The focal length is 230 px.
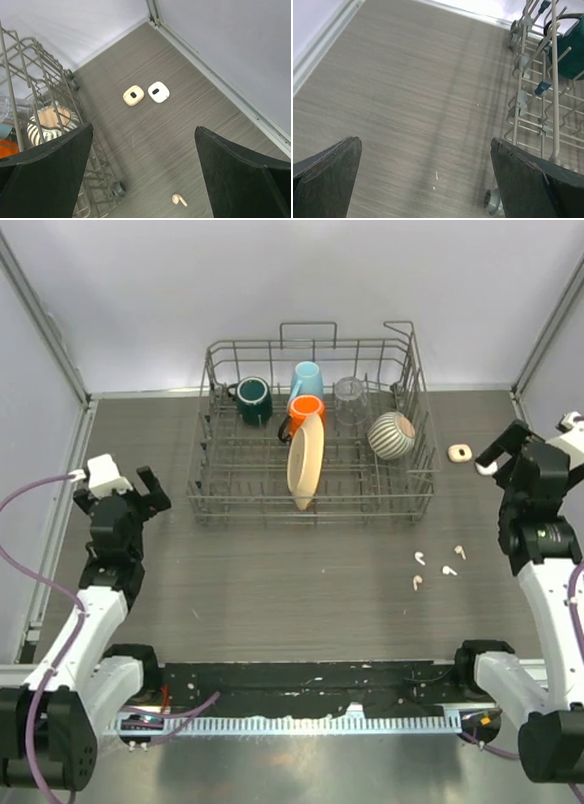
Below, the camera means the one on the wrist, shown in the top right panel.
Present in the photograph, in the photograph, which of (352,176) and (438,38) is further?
(438,38)

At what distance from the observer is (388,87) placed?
14.61 inches

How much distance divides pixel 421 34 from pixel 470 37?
0.335 ft

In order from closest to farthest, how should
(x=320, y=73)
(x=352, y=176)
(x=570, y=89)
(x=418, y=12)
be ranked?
(x=352, y=176), (x=320, y=73), (x=570, y=89), (x=418, y=12)

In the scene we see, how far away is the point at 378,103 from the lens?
0.352 metres

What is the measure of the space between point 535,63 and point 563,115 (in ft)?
0.379

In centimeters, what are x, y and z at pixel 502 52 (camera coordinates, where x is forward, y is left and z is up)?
(46.7, -13.1, 11.5)

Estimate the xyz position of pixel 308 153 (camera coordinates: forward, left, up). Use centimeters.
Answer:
(29.2, 17.5, -6.0)

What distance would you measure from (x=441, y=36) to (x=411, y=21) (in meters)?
0.072

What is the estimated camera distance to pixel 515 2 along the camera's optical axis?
0.497 m

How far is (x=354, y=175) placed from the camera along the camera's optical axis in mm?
137

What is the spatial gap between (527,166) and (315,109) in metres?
0.321

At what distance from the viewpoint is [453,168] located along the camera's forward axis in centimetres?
32.0

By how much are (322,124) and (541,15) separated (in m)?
0.482

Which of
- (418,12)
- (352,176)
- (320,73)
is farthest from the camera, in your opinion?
(418,12)

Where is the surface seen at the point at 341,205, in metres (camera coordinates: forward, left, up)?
(0.114, 0.051, -0.050)

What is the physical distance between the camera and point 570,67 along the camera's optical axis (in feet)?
1.304

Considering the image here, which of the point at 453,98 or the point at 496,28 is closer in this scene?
the point at 453,98

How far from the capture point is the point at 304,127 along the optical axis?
1.017 ft

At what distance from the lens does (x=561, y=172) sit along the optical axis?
8.9 centimetres

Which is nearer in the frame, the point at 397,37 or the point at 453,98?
the point at 453,98

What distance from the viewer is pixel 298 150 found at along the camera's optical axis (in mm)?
292

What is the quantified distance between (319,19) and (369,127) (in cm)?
28.4
